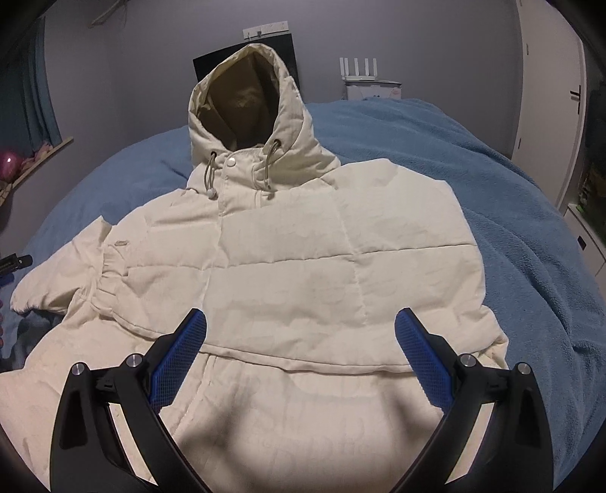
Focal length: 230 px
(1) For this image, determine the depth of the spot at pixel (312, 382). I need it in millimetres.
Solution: 145 mm.
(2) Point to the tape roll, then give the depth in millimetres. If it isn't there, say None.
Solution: None
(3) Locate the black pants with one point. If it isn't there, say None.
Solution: None
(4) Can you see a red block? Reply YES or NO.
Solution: NO.
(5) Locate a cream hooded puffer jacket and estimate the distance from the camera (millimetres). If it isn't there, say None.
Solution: (288, 273), 204 mm
